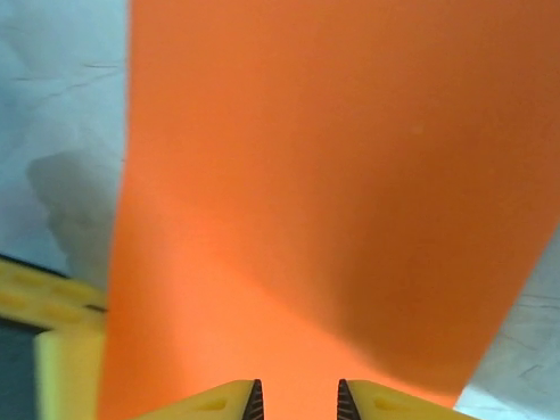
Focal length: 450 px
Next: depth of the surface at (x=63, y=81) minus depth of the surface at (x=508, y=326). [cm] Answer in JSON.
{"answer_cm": 3.8}
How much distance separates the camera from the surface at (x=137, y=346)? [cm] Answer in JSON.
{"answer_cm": 13.1}
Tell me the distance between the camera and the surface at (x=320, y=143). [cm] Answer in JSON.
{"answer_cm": 9.3}
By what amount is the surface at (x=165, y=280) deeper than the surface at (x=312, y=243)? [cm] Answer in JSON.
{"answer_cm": 2.9}
